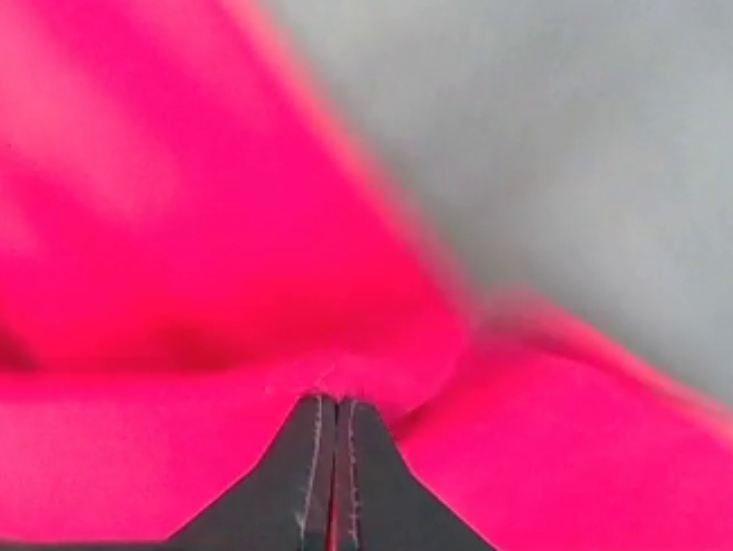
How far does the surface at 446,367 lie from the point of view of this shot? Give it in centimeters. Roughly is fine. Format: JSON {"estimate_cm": 23}
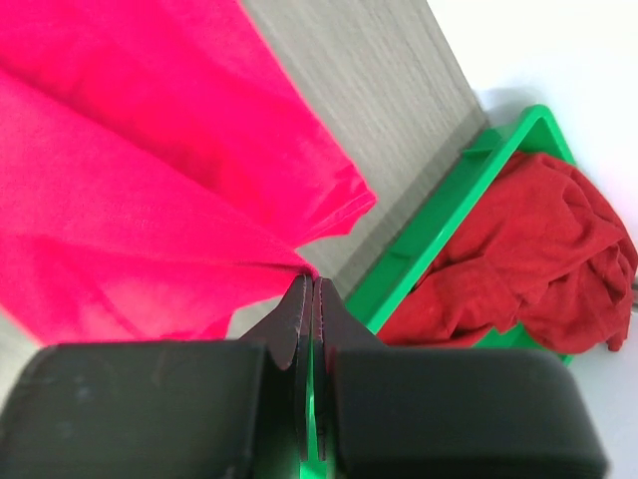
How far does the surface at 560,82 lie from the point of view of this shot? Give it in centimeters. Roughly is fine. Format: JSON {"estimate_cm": 34}
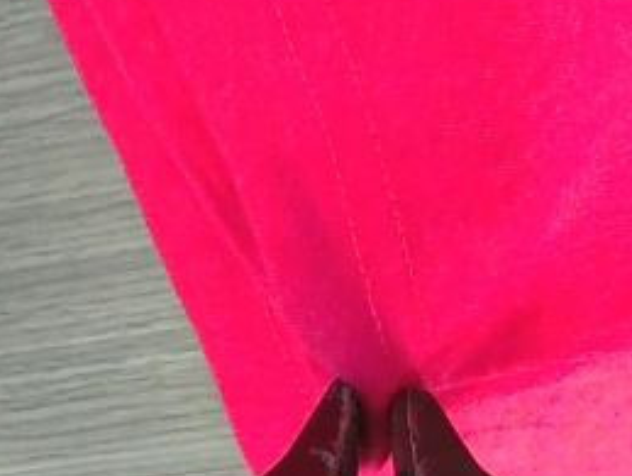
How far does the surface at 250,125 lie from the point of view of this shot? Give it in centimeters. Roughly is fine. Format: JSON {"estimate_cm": 14}
